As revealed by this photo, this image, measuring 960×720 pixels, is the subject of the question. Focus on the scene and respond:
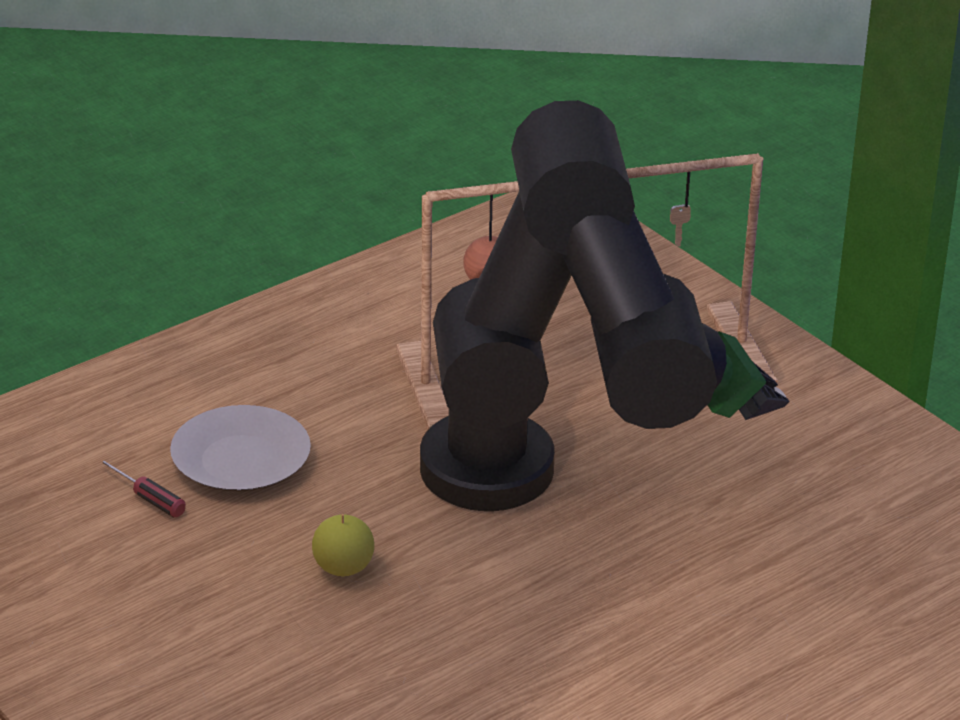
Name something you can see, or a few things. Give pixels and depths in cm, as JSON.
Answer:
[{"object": "plate", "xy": [240, 447], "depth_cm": 284.3}, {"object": "screwdriver", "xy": [155, 494], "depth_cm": 274.8}]

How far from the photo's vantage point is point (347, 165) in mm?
5017

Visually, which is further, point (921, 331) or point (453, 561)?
point (921, 331)

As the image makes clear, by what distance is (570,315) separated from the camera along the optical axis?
3.067 metres

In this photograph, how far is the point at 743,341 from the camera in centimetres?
300.6

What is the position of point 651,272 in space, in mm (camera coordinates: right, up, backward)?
(167, 85, -2588)

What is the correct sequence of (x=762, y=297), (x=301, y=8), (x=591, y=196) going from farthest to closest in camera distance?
(x=301, y=8) → (x=762, y=297) → (x=591, y=196)

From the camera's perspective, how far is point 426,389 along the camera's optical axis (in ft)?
9.587

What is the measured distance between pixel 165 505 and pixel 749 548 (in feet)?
1.982

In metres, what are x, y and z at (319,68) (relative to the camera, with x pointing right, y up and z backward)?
(-0.322, 0.585, -5.322)

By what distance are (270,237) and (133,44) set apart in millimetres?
788

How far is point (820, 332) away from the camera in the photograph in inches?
180.72

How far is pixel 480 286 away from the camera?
8.779 feet

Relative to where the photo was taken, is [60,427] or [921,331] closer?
[60,427]

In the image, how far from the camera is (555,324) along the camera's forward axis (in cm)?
305.1

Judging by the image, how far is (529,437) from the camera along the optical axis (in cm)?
281.5

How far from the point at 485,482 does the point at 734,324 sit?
438 millimetres

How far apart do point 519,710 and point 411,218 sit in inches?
95.54
